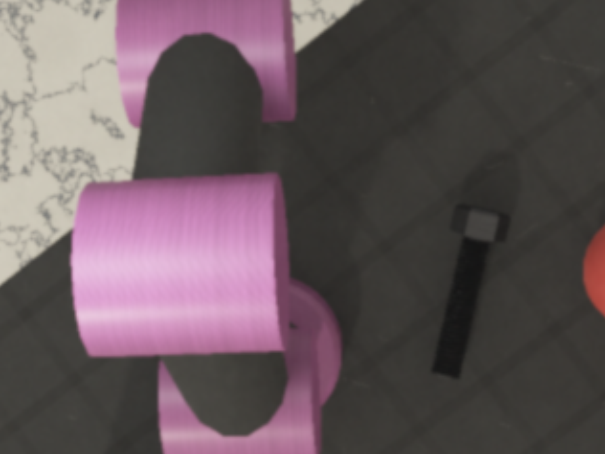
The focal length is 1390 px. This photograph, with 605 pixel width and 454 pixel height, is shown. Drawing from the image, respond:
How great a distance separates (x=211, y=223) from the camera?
1.781ft

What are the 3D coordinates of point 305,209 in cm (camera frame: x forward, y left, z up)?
(90.2, -0.2, 1.1)

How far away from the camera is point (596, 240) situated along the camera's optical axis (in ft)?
2.796

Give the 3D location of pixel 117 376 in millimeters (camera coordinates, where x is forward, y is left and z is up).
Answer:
(920, 123, -99)

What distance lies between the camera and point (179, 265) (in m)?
0.540

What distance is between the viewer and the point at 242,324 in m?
0.546

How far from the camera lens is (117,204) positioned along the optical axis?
1.815 feet

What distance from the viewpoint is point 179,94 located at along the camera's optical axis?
0.614 metres

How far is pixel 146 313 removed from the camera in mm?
545

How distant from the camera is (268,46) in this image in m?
0.644

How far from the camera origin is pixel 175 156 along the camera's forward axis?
1.917 ft
